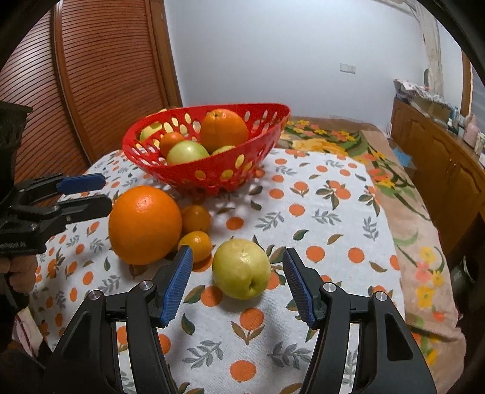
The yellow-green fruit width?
48 millimetres, roughly.
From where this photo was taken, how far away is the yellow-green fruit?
Its depth is about 133 millimetres.
